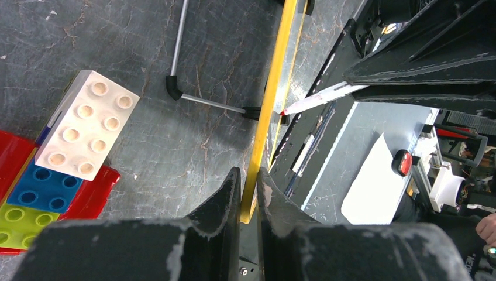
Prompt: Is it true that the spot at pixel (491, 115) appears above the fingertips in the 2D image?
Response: Yep.

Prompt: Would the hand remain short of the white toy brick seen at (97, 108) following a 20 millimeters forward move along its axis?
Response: Yep

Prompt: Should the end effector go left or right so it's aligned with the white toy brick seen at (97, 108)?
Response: Confirmed: left.

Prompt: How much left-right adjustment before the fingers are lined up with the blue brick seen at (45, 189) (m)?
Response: From here, 0.131 meters to the left.

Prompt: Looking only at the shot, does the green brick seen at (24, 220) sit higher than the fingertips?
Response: Nope.

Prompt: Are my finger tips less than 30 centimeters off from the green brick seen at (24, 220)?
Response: Yep

